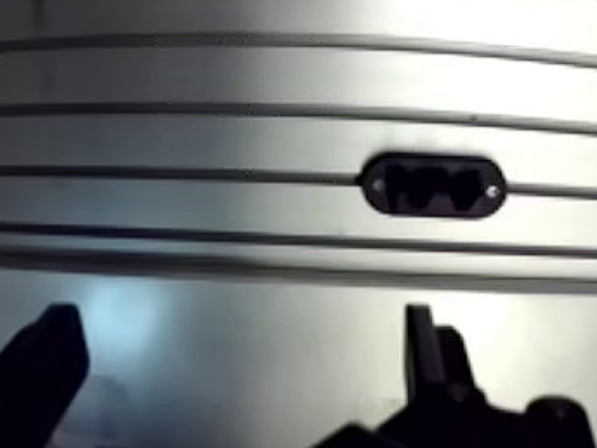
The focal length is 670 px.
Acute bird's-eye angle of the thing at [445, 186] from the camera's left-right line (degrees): 2°
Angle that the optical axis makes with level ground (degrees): 67°
